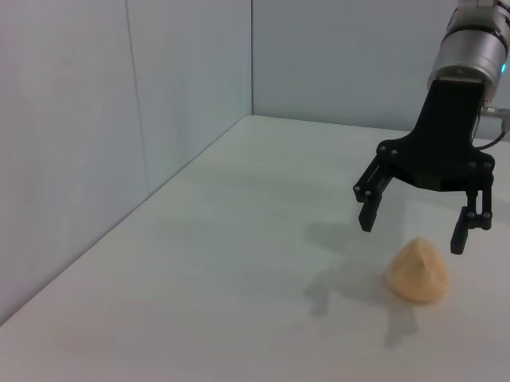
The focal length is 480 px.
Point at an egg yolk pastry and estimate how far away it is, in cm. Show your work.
Pixel: (418, 270)
Edge pixels: (401, 297), (439, 253)
Size in pixels = sqrt((439 - 401)**2 + (297 - 253)**2) = 58 px
Actual size ~ 5.4 cm
Depth = focal length * actual size / size in pixels = 480 * 5.4 / 58 = 44.7 cm
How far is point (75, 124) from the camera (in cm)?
47.3
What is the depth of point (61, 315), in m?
0.443
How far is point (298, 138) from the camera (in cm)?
83.6
